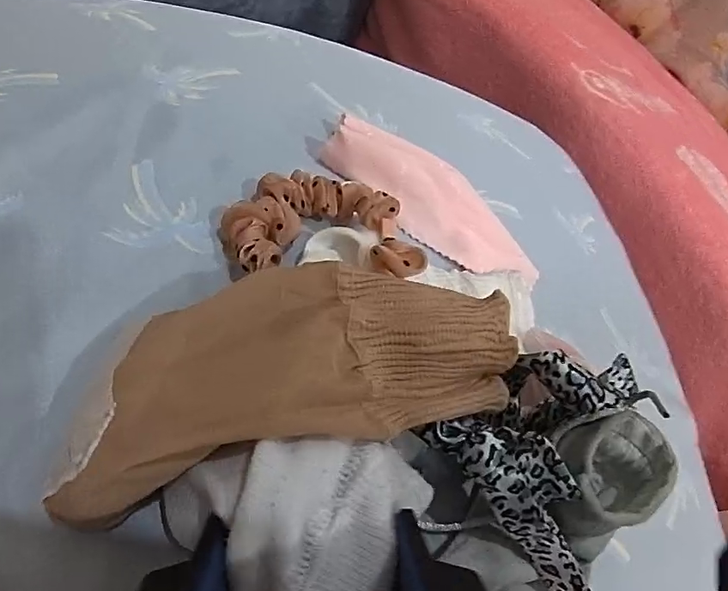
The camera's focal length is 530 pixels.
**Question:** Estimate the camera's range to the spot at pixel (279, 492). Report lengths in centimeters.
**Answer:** Estimated at 10 centimeters.

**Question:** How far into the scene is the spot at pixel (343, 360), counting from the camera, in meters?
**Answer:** It's 0.13 meters away.

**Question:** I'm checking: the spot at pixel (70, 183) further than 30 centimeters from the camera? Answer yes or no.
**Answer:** No.

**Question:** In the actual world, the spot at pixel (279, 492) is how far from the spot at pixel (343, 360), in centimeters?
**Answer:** It comes to 4 centimeters.

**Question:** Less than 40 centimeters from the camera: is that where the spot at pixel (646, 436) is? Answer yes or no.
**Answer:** Yes.

